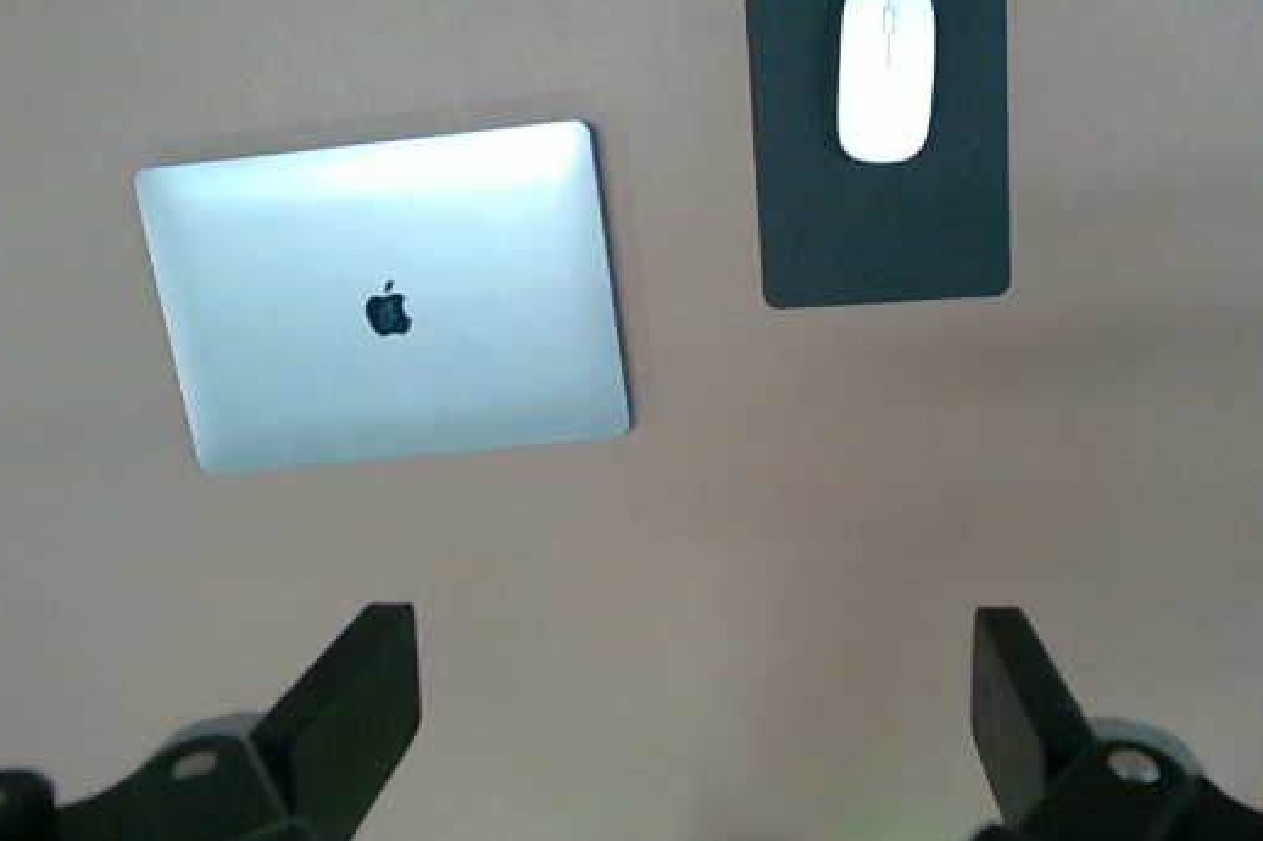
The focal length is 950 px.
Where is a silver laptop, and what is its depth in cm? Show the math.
Pixel: (391, 298)
Edge pixels: (167, 326), (608, 277)
Span in pixels = sqrt((608 - 167)**2 + (326 - 277)**2) = 444 px
Actual span ~ 30.7 cm
Distance = focal length * actual span / span in pixels = 950 * 30.7 / 444 = 65.7 cm
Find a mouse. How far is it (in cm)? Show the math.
Pixel: (888, 13)
Edge pixels: (841, 68), (933, 71)
Span in pixels = sqrt((933 - 841)**2 + (71 - 68)**2) = 92 px
Actual span ~ 5.8 cm
Distance = focal length * actual span / span in pixels = 950 * 5.8 / 92 = 59.9 cm
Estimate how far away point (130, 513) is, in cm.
67.1
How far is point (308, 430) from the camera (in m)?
0.65
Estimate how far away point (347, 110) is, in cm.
61.5
